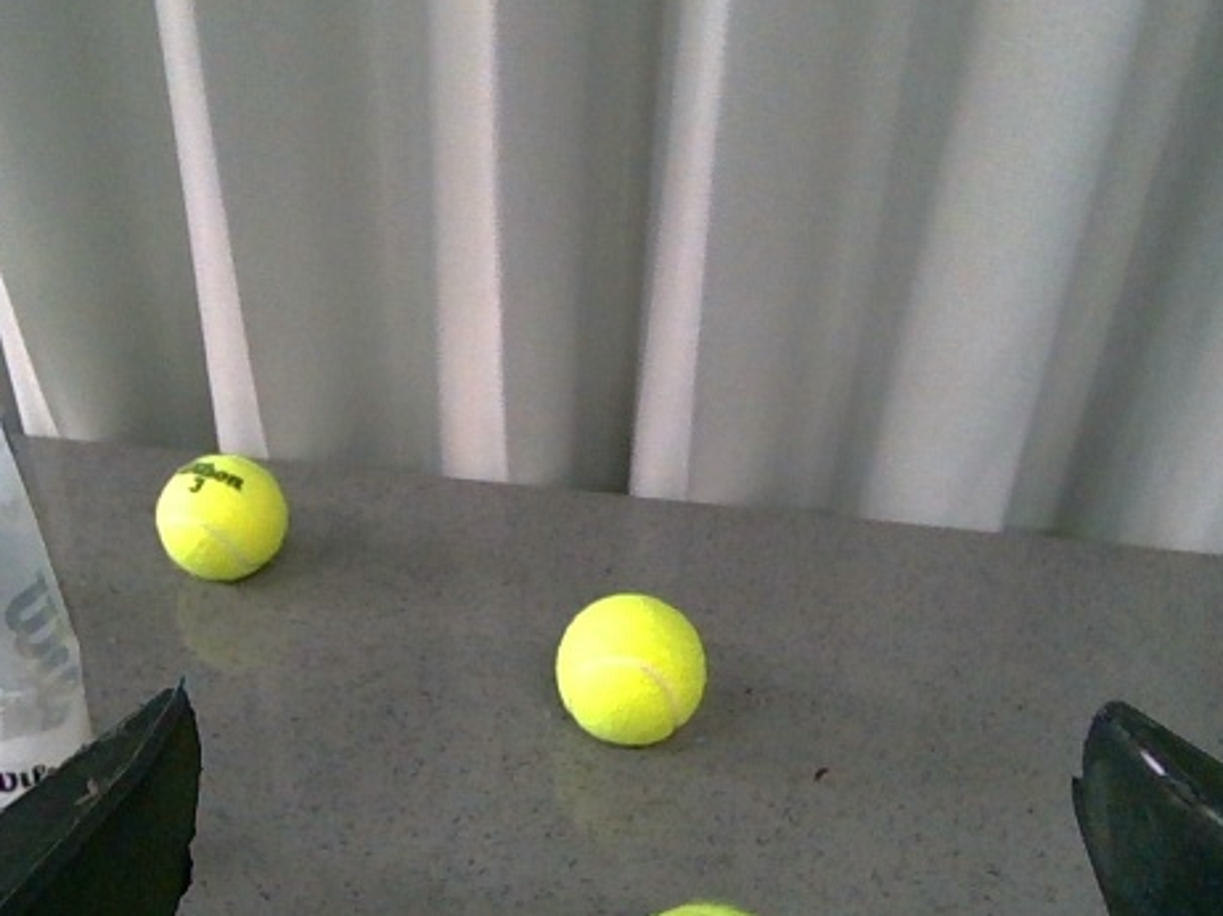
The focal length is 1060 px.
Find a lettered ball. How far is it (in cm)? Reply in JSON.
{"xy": [221, 504], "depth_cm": 55.5}
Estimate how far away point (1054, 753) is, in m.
0.487
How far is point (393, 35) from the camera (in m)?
0.583
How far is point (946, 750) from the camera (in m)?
0.487
